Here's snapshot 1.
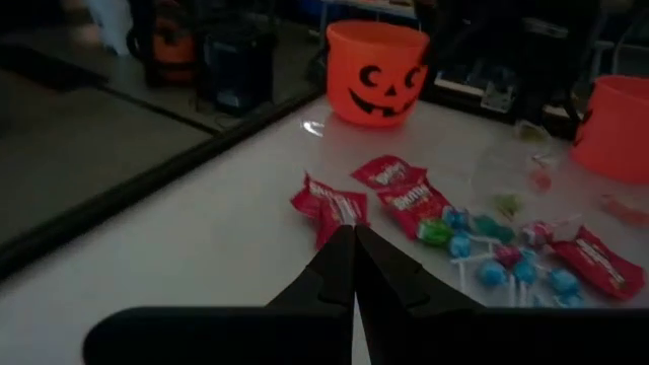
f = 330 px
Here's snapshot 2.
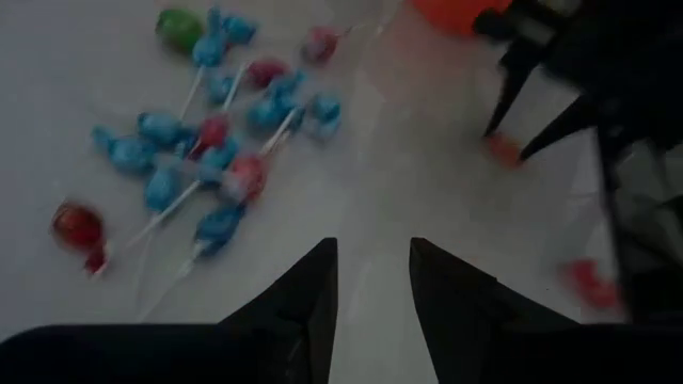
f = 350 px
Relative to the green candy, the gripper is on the right.
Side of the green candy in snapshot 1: right.
